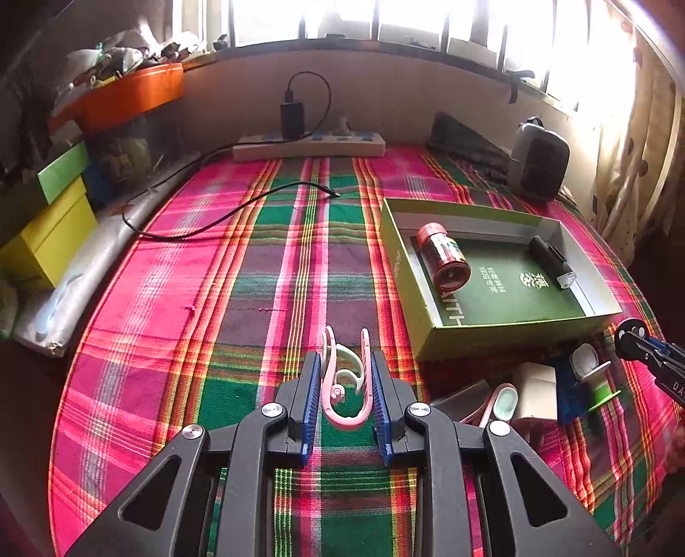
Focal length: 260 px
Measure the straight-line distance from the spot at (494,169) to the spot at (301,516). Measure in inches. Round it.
23in
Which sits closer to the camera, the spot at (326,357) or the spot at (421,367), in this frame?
the spot at (326,357)
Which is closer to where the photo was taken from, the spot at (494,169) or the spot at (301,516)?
the spot at (301,516)
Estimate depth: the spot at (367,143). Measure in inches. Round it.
15in
